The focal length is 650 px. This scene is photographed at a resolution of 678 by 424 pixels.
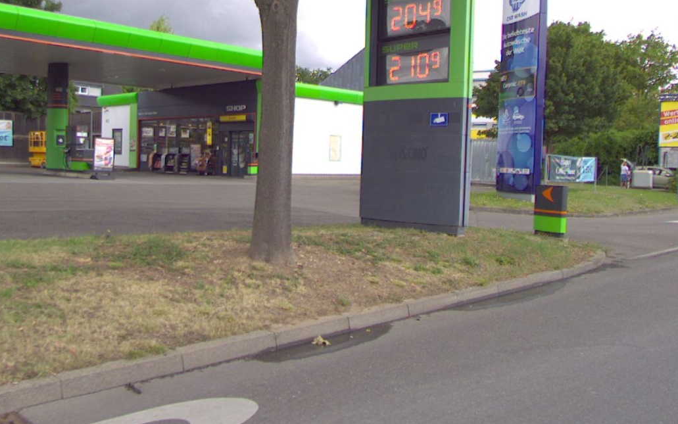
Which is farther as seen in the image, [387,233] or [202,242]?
[387,233]

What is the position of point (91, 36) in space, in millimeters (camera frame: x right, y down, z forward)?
(-8607, -5903, 21527)

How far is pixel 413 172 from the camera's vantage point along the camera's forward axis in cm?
1185

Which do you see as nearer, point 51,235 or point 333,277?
point 333,277

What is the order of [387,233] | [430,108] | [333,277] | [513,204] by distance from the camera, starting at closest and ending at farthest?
[333,277] < [387,233] < [430,108] < [513,204]

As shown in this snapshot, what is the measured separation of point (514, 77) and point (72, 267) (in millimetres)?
20529

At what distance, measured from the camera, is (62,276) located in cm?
616

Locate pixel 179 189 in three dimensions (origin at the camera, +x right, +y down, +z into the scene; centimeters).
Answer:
(-472, -62, 1889)

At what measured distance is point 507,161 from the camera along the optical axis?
2490cm

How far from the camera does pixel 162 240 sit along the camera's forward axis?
27.7ft

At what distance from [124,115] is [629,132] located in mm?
39416

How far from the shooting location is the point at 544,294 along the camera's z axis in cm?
871

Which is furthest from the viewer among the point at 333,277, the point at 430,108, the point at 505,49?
the point at 505,49

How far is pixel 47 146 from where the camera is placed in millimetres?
25500

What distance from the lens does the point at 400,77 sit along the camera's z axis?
12.2 m

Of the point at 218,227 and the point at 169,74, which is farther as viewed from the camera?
the point at 169,74

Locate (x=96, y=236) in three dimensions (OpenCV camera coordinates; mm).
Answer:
(-3303, 342, 8550)

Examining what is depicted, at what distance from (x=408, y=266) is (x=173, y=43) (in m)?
18.5

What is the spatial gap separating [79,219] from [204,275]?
16.6 feet

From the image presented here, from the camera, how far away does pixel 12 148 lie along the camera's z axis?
131ft

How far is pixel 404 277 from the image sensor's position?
7954mm

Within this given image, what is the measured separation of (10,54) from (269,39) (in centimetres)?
2056

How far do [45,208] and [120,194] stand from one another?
4356 millimetres
